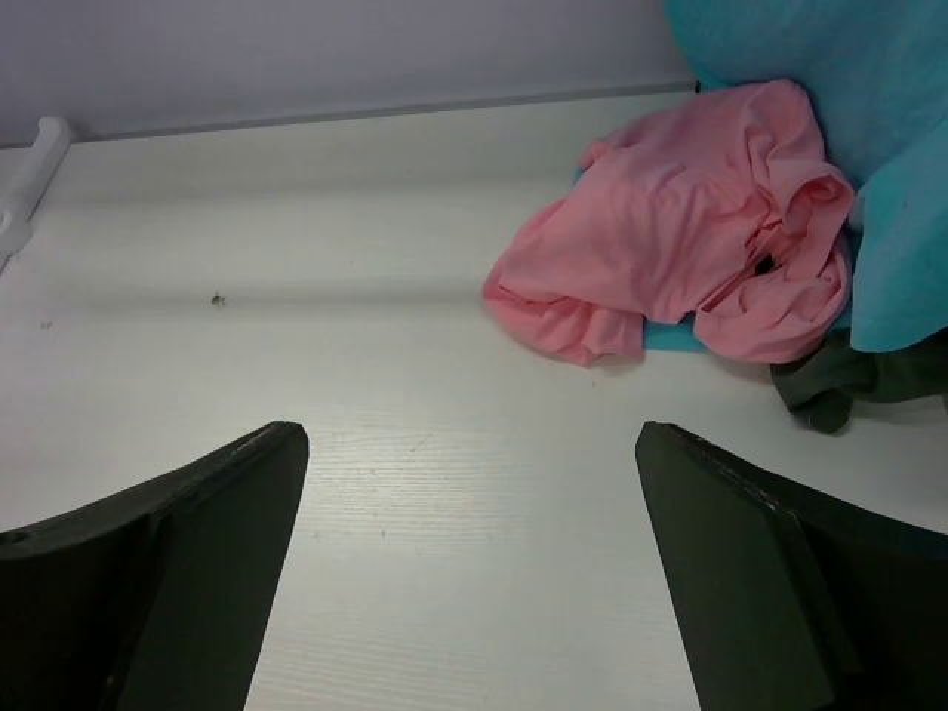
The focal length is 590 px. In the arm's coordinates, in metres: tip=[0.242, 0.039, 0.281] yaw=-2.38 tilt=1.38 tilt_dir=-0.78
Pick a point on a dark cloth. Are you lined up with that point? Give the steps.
Dark cloth: pixel (818, 385)
Spot straight below the gripper: (547, 590)
Gap right in the picture ~ 0.191 m
Gap up in the picture ~ 0.118 m
Picture right, in the arm's axes = (cos(yaw), sin(yaw)) = (cos(-2.38), sin(-2.38)) = (-0.724, -0.690)
Picture up, in the arm's axes = (-sin(yaw), cos(yaw)) = (0.690, -0.724)
Move = gap right * picture right + gap up * picture up = 0.191 * (-0.724, -0.690) + 0.118 * (0.690, -0.724) = (-0.057, -0.217) m
New position = tip + move = (0.242, 0.039) + (-0.057, -0.217) = (0.185, -0.178) m
Length of the move = sqrt((-0.057)**2 + (-0.217)**2) = 0.224 m
Lined up (within 0.02 m)? 0.224 >= 0.02, so no
